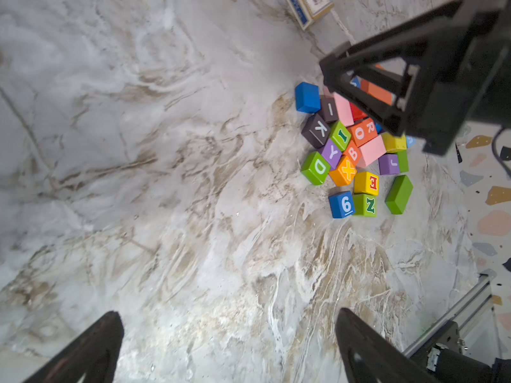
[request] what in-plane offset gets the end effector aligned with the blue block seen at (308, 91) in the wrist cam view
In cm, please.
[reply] Correction is 10.0 centimetres to the right and 7.9 centimetres up.
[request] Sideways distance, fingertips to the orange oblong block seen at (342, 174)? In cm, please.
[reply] Should be 15.0 centimetres to the right.
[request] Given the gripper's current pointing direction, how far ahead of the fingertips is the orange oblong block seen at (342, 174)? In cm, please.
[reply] Around 20.7 centimetres to go.
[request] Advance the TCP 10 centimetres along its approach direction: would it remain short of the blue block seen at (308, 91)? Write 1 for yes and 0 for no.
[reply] 1
